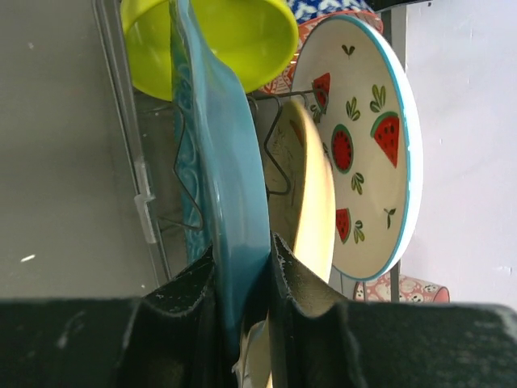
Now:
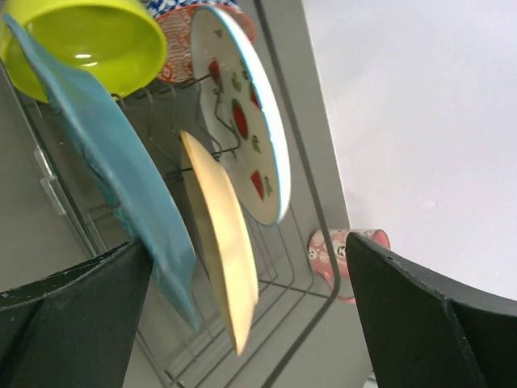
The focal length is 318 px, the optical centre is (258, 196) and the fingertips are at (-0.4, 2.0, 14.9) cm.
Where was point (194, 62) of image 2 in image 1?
[296, 73]
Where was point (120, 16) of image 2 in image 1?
[254, 4]
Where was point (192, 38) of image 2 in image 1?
[305, 48]
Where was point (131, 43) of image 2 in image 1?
[254, 37]
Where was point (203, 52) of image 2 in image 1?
[316, 64]
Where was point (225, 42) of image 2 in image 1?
[356, 62]
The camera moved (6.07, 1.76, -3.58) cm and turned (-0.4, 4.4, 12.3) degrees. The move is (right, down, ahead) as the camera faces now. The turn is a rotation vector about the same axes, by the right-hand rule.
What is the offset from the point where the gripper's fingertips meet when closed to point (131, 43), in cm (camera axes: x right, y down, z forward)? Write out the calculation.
In image 1: (254, 37)
Lens distortion: small
Corrected for the turn = (254, 37) rotated by (0.4, -4.4, -12.3) degrees = (195, 40)
Parallax in x = 195 - 131 = 64 px
Pixels from centre = 195 - 258 = -63 px
Depth = (focal length × move right - pixels from centre × move ahead) / parallax = (318 × 6.07 - (-63) × (-3.58)) / 64 = (1930.26 - 225.54) / 64 = 1704.72 / 64 = 26.6 cm
Right of the camera ≈ -10.8 cm
Down from the camera ≈ -13.0 cm
Offset = (right, down, depth) - fingertips = (-10.8, -13.0, 26.6) - (-0.4, 2.0, 14.9) = (-10.4, -15.0, 11.7) cm
Would closing now pinch that exact spot? no
